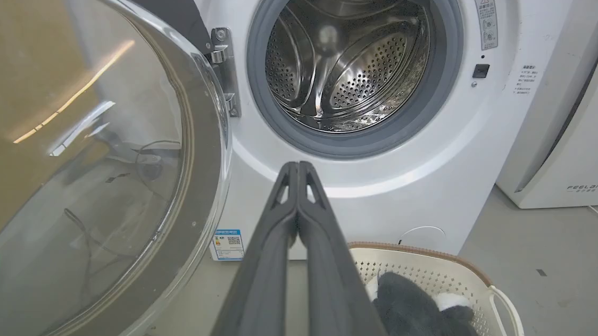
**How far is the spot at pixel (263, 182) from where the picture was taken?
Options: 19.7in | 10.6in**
19.7in

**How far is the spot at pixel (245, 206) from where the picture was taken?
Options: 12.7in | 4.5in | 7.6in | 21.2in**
21.2in

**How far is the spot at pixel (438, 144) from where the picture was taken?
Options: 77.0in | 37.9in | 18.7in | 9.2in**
18.7in

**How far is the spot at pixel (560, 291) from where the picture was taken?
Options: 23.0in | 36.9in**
23.0in

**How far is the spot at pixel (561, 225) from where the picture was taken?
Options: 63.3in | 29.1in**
29.1in

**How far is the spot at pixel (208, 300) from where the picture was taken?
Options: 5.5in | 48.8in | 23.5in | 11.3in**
23.5in

